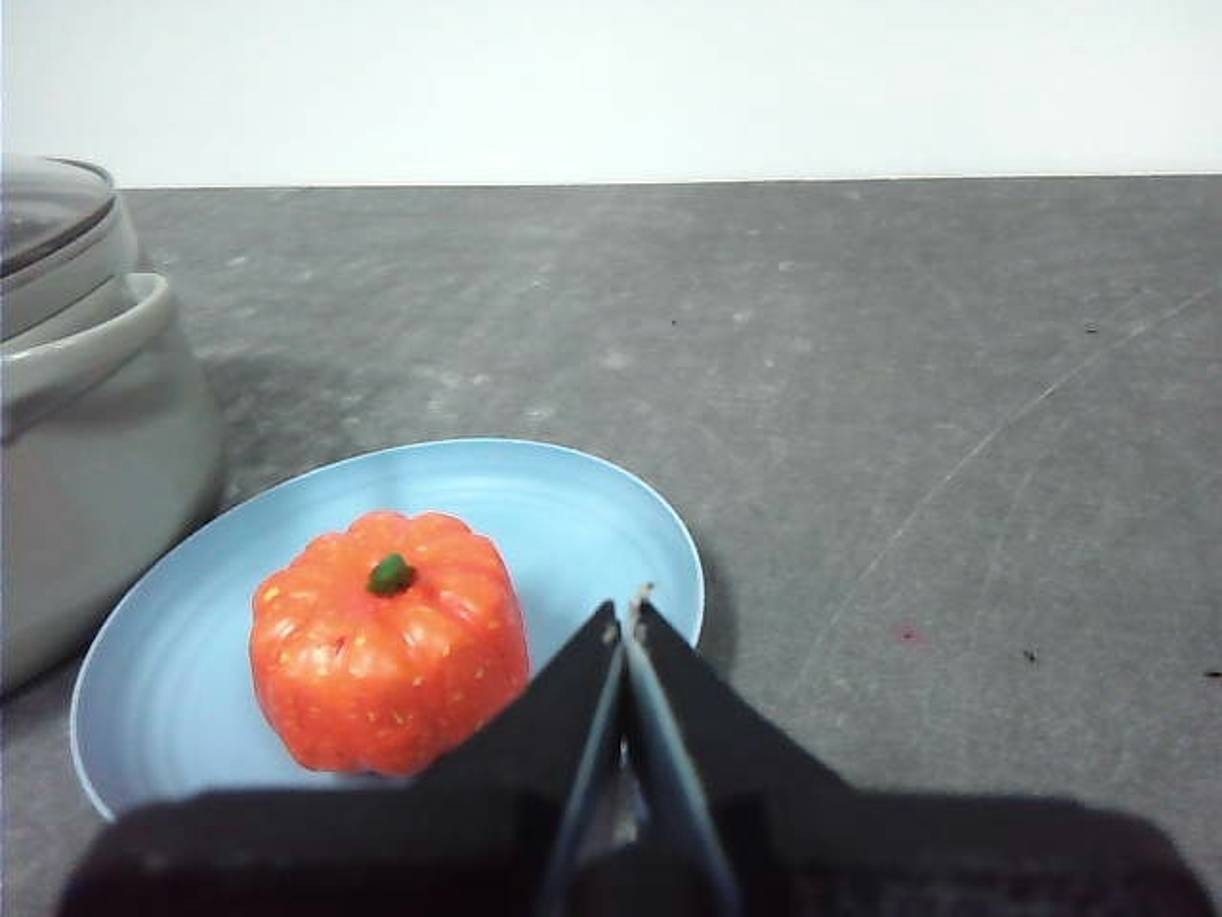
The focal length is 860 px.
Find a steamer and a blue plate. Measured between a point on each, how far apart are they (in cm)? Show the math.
Steamer: pixel (86, 461), depth ~ 28.0 cm
Blue plate: pixel (556, 518), depth ~ 34.8 cm
Difference in the image plane ~ 14.8 cm
Depth difference = 34.8 - 28.0 = 6.8 cm
Total distance = sqrt(difference in the image plane**2 + depth difference**2) = sqrt(14.8**2 + 6.8**2) = 16.3 cm
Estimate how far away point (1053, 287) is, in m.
0.51
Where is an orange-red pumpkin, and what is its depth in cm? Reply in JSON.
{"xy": [386, 640], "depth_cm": 23.0}
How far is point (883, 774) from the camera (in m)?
0.25
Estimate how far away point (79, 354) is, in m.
0.25
